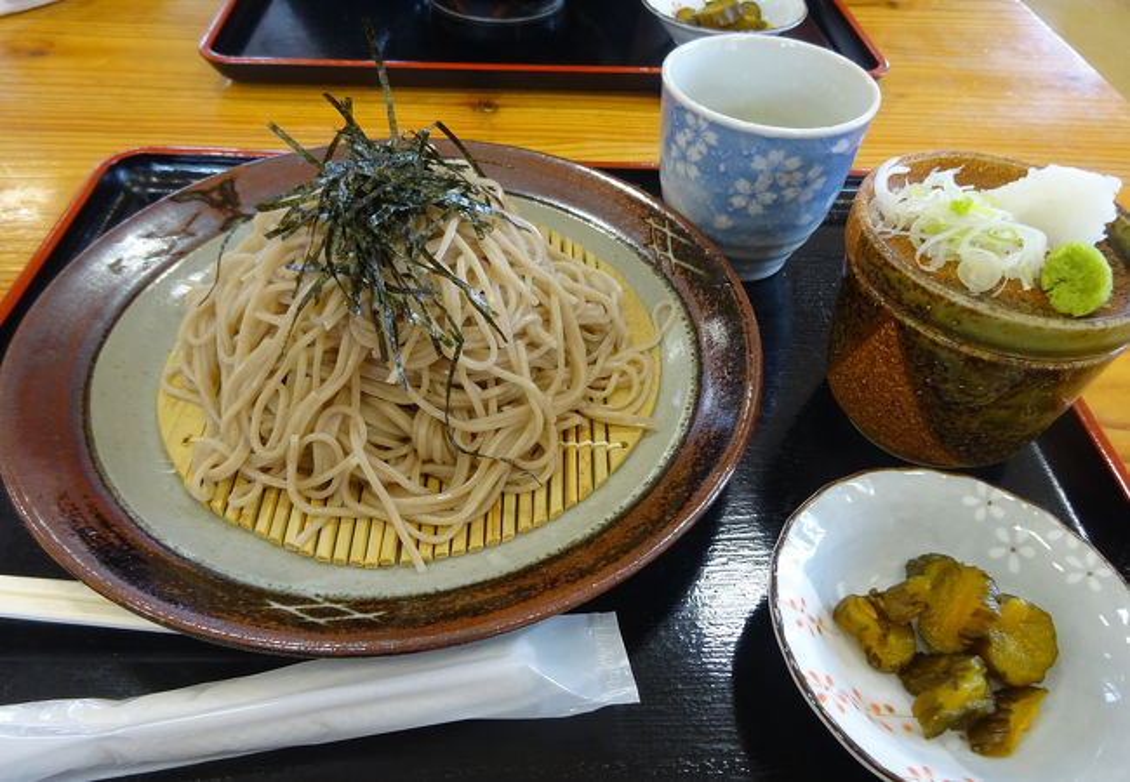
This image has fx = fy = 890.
Does the green pickled vegetable at column 875, row 633 appear closer to the camera than the noodle pile in this picture?
Answer:
yes
Does the surface at column 645, row 671 appear closer to the camera than the surface at column 372, row 383 in this picture?
Answer:
yes
Please tell me the depth of the surface at column 571, row 589 as seen from the camera. Round it. Write numbers in words.
Answer:
twenty-three centimetres
I need to know: is the surface at column 659, row 638 over 40 centimetres from the camera?
Answer:
no
how far is it the green pickled vegetable at column 875, row 633 to the noodle pile at column 411, row 423
Round it. Write numbers in words.
Answer:
sixteen centimetres
